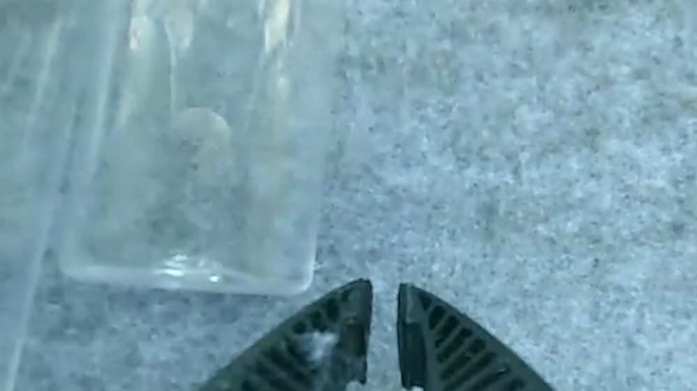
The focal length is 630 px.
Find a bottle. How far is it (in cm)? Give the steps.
Location: (197, 176)
Endpoints: (105, 53), (329, 79)
Size in the image = √((329 - 105)² + (79 - 53)²) = 226 px
True size ≈ 4.7 cm
Depth = focal length · true size / size in the image = 630 · 4.7 / 226 = 13.1 cm
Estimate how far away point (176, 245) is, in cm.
13.1
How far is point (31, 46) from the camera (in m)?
0.133
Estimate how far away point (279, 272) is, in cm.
13.2
